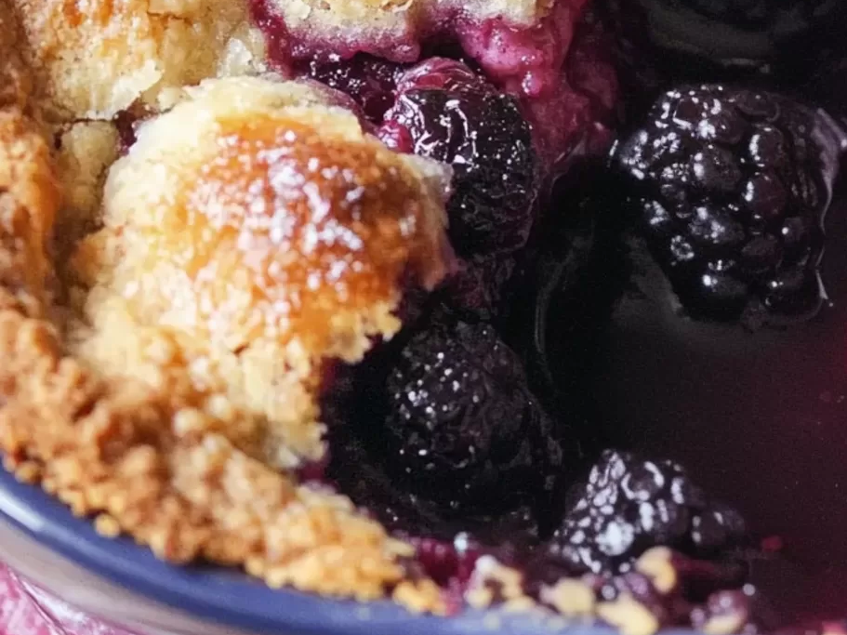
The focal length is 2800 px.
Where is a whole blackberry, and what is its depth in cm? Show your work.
Pixel: (736, 197)
Endpoints: (701, 86), (774, 320)
Size in the image = √((774 - 701)² + (320 - 86)²) = 245 px
Actual size ≈ 2.4 cm
Distance = focal length × actual size / size in the image = 2800 × 2.4 / 245 = 27.4 cm
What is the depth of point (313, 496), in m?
0.244
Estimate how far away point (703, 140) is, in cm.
27.4
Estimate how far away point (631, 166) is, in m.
0.277
